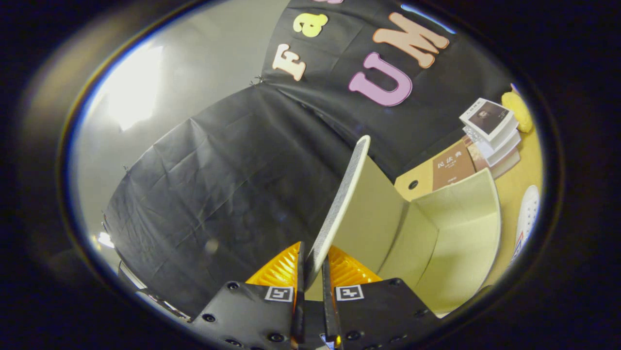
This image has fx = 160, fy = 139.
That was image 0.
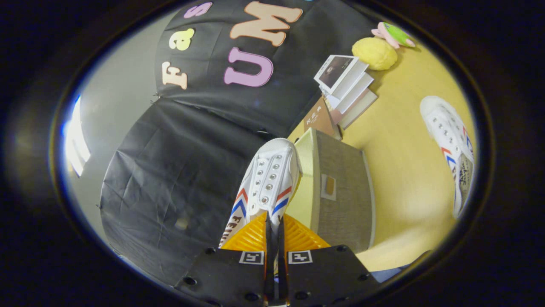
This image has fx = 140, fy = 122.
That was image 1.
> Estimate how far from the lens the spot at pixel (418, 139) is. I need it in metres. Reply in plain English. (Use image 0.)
Seen from the camera, the spot at pixel (418, 139) lies at a depth of 0.781 meters.
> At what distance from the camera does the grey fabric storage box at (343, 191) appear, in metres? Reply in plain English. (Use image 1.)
The distance between the lens and the grey fabric storage box at (343, 191) is 0.195 meters.
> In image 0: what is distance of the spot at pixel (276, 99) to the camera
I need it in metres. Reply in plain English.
In camera coordinates, the spot at pixel (276, 99) has a depth of 1.074 meters.
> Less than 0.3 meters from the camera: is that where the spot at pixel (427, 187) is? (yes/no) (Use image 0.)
no
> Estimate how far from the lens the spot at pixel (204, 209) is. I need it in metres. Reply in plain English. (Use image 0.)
The camera sees the spot at pixel (204, 209) at a depth of 0.614 meters.
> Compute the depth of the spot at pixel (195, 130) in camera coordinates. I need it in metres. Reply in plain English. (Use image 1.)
The range from the camera to the spot at pixel (195, 130) is 0.953 meters.
